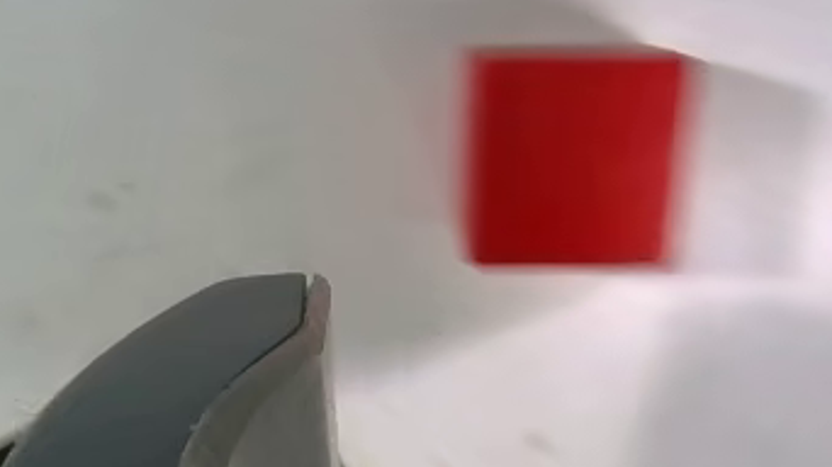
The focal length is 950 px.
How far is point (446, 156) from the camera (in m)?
0.22
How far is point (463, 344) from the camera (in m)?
0.24
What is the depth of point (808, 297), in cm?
22.5
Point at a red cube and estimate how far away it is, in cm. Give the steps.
Pixel: (572, 132)
Edge pixels: (577, 54), (577, 263)
Size in the image = 263 - 54 = 209 px
Real size: about 3.9 cm
Distance = focal length * real size / size in the image = 950 * 3.9 / 209 = 17.7 cm
